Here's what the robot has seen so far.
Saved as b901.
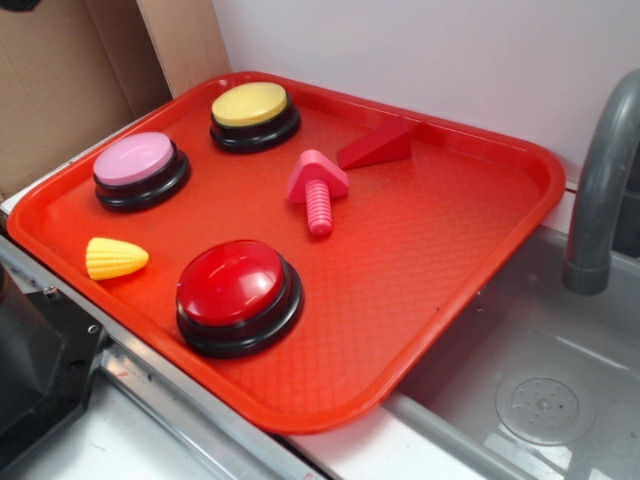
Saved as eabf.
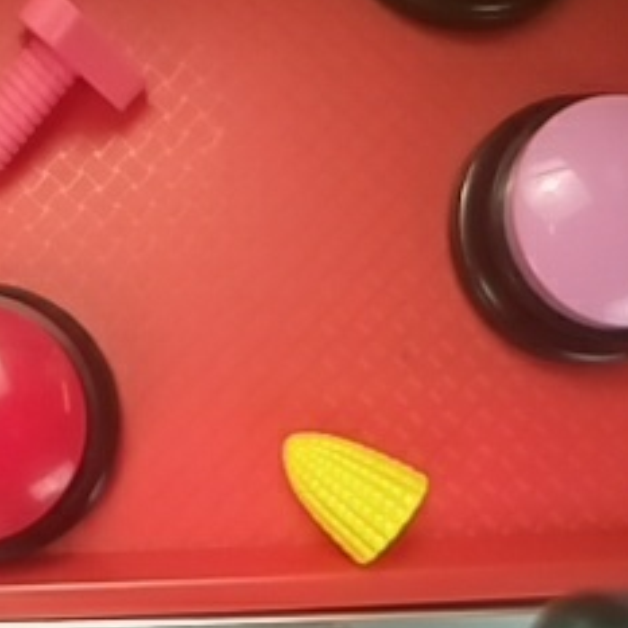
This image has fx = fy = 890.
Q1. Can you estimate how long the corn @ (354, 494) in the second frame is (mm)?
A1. 45 mm.

